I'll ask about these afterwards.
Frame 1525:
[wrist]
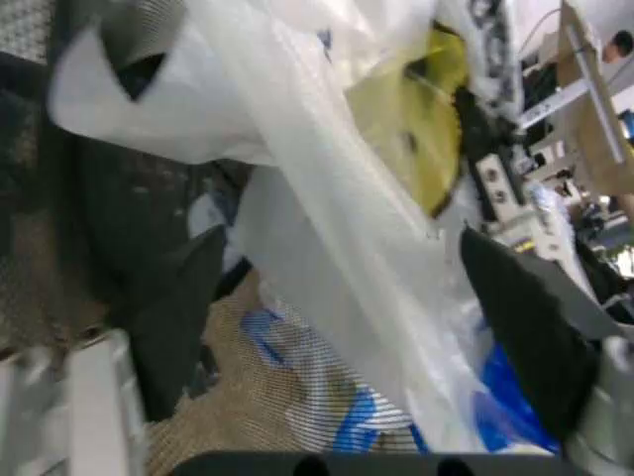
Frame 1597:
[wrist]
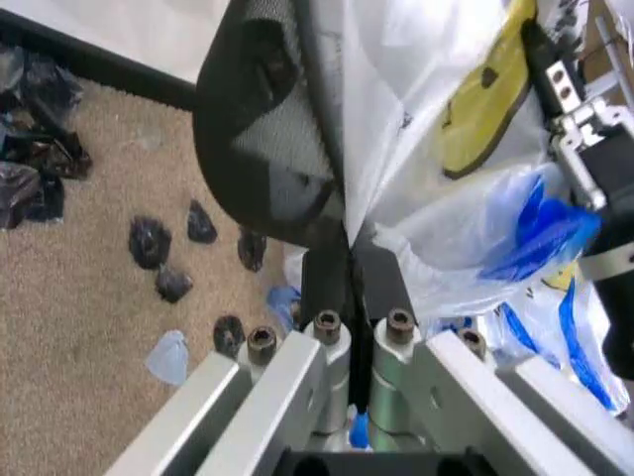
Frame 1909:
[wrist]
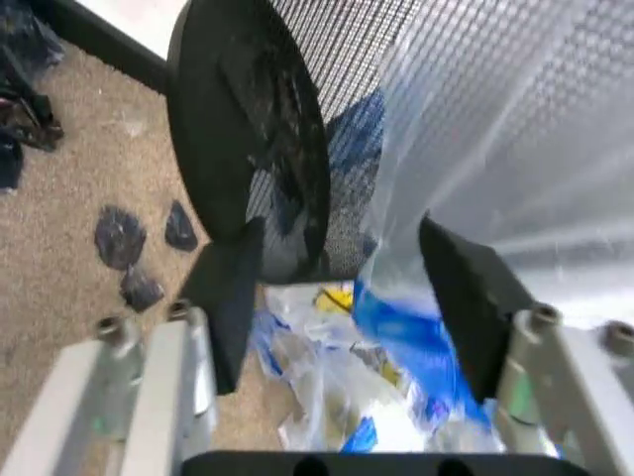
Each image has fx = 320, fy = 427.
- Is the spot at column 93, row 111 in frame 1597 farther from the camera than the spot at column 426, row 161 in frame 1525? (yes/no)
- yes
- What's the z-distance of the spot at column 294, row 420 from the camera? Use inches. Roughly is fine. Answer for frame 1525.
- 22 in
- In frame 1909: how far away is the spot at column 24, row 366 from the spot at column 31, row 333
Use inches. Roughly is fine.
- 1 in
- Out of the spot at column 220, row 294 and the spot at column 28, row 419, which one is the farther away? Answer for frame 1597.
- the spot at column 220, row 294
